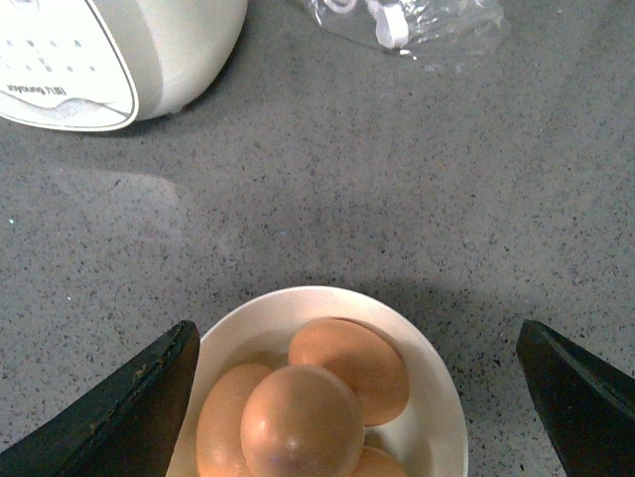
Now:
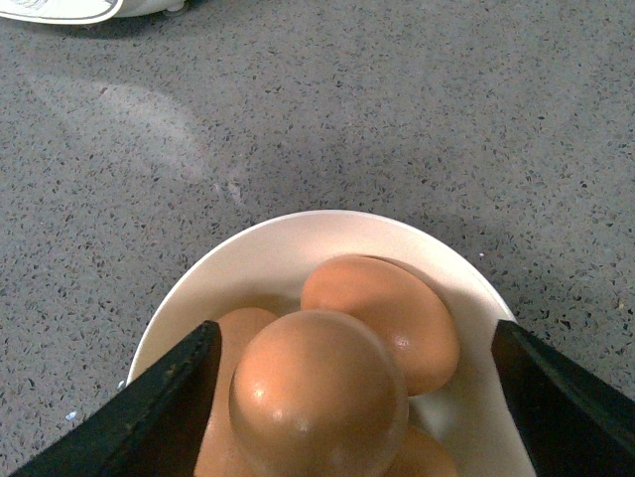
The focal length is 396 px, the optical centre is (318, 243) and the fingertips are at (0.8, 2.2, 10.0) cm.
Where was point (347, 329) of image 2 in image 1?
[322, 379]
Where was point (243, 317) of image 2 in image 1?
[244, 371]
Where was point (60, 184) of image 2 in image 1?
[83, 264]
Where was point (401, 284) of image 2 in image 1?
[365, 342]
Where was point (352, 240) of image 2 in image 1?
[327, 307]
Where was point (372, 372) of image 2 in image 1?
[338, 409]
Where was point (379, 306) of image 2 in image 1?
[347, 359]
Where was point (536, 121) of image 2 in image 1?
[469, 198]
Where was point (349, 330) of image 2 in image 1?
[324, 380]
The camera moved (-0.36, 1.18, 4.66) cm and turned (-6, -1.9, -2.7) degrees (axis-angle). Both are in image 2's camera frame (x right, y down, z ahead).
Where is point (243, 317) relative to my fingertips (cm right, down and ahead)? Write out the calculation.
Same point in image 1: (244, 371)
Lens distortion: small
With the camera's turn undone = (244, 371) rotated by (6, 1.9, 2.7) degrees = (255, 323)
Disparity in x = 255 - 243 = 12 px
Pixels from centre = 255 - 318 = -63 px
Depth = (focal length × move right - pixels from centre × move ahead) / disparity = (396 × (-0.36) - (-63) × 4.66) / 12 = (-142.56 - (-293.58)) / 12 = 151.02 / 12 = 12.6 cm
Right of the camera = (x - centre x) × depth / focal length = (243 - 318) × 12.6 / 396 = -2.4 cm
Down from the camera = (y - centre y) × depth / focal length = (317 - 243) × 12.6 / 396 = 2.4 cm
Offset = (right, down, depth) - fingertips = (-2.4, 2.4, 12.6) - (0.8, 2.2, 10.0) = (-3.2, 0.2, 2.6) cm
If I closed now, would that point be between the fingertips? no
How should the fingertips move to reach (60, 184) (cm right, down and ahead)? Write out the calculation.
Same point in image 1: (83, 264)
Lens distortion: small
With the camera's turn undone = (83, 264) rotated by (6, 1.9, 2.7) degrees = (100, 212)
Disparity in x = 100 - 60 = 40 px
Pixels from centre = 100 - 318 = -218 px
Depth = (focal length × move right - pixels from centre × move ahead) / disparity = (396 × (-0.36) - (-218) × 4.66) / 40 = (-142.56 - (-1015.88)) / 40 = 873.32 / 40 = 21.8 cm
Right of the camera ≈ -14.4 cm
Down from the camera ≈ -3.3 cm
Offset = (right, down, depth) - fingertips = (-14.4, -3.3, 21.8) - (0.8, 2.2, 10.0) = (-15.2, -5.5, 11.8) cm
If I closed now, would that point be between the fingertips? no
